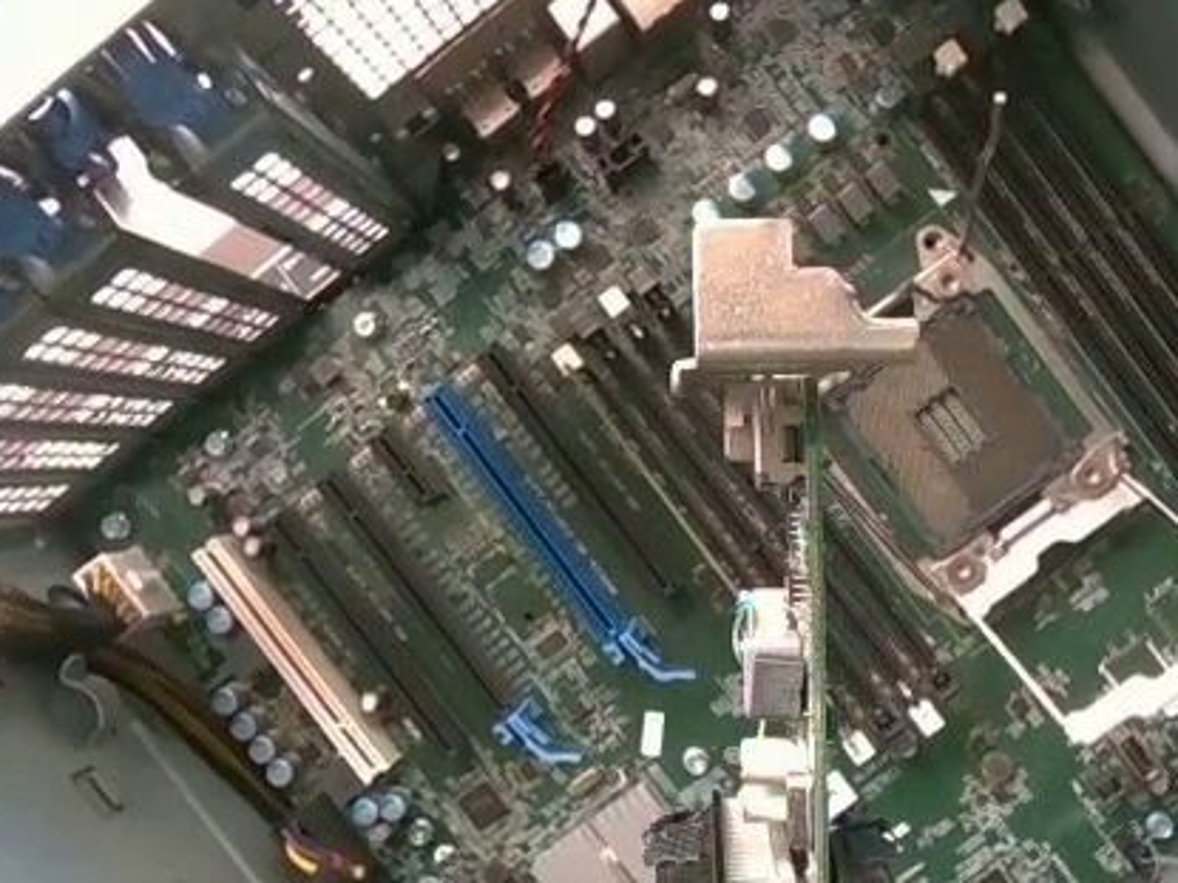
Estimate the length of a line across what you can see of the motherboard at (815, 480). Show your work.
Actual size ≈ 30.5 cm
Endpoints: (365, 832), (1171, 204)
Size in the image = √((1171 - 365)² + (832 - 204)²) = 1022 px
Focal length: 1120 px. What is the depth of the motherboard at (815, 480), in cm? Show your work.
Depth = focal length · actual size / size in the image = 1120 · 30.5 / 1022 = 33.4 cm
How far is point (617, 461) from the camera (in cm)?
33.1
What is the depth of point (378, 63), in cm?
28.0
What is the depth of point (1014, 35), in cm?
31.6
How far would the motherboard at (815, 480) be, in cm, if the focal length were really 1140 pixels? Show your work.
Depth = focal length · actual size / size in the image = 1140 · 30.5 / 1022 = 34.0 cm
